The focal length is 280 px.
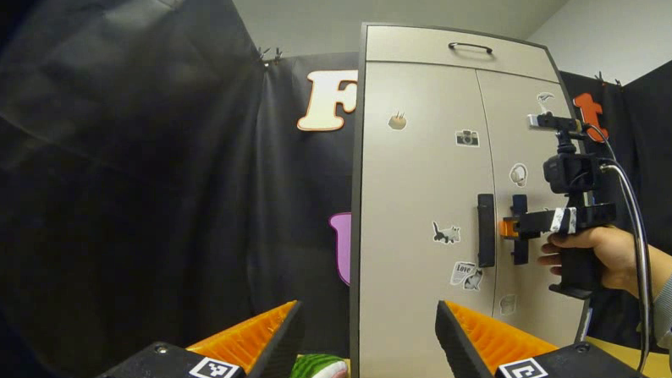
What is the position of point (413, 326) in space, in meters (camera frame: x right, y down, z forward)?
(0.128, 0.279, 0.408)

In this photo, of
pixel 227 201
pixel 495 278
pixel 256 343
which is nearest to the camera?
pixel 256 343

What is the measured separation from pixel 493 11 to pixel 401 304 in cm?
254.2

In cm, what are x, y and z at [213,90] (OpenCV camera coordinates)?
(-36.7, -31.9, 69.0)

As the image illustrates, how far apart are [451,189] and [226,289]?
29.66 inches

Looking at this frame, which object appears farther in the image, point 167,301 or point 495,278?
point 167,301

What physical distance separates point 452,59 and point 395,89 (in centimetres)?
17.6

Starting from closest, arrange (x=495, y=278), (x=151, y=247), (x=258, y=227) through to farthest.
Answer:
(x=495, y=278)
(x=151, y=247)
(x=258, y=227)

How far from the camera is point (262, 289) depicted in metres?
0.892

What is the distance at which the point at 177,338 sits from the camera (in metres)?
0.477

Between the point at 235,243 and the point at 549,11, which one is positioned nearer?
the point at 235,243

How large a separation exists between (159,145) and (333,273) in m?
0.689

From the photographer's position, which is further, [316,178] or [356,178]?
[316,178]

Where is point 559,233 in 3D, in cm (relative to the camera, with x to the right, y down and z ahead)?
(30.2, 7.3, 27.3)

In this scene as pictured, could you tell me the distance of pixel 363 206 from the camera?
461mm

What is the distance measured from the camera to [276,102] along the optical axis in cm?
105.4

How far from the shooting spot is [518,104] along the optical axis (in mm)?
469

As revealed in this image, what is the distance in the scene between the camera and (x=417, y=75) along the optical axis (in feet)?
1.674

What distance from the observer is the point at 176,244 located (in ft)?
1.825

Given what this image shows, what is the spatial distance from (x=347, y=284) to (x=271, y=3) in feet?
7.493

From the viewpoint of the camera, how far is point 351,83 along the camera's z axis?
1004 mm

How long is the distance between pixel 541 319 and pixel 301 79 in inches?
48.02

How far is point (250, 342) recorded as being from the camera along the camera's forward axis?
10.2cm
